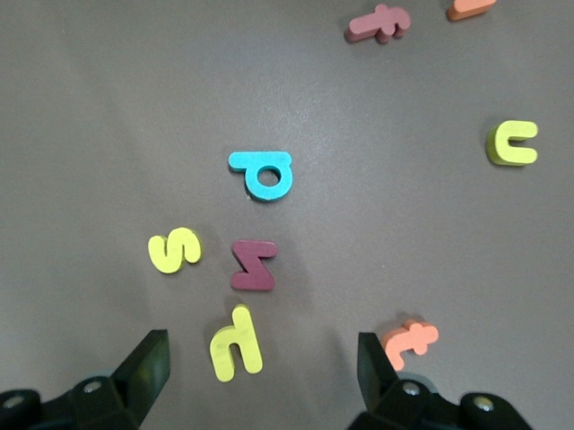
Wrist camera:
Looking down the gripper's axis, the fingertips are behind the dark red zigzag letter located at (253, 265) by 0.5 in.
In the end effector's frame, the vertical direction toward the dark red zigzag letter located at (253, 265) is up.
